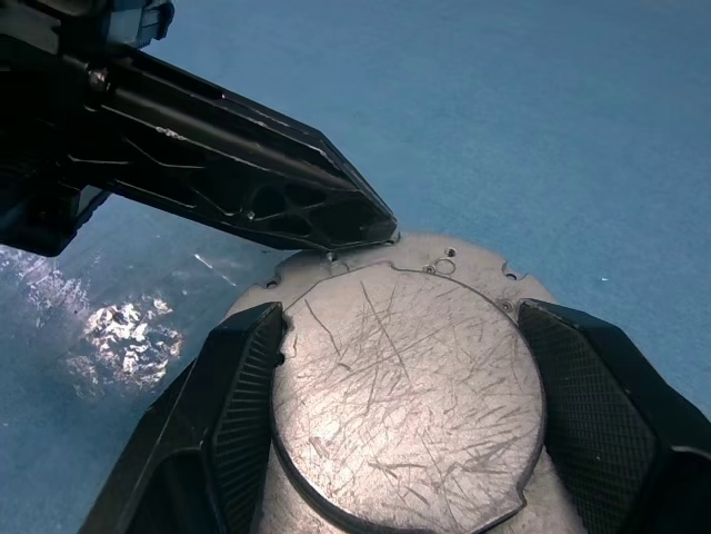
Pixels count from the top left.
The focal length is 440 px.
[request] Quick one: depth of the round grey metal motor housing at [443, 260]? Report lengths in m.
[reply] Around 0.112 meters.
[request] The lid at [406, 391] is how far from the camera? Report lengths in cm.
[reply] Around 8.5 centimeters.
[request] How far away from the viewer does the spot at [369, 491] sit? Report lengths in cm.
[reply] Around 7.3 centimeters.
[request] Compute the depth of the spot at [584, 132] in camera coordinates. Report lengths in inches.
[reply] Around 8.0 inches.
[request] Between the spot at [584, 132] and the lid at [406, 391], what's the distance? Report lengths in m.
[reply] Around 0.176 meters.
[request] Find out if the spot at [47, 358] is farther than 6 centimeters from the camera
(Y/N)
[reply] Y.
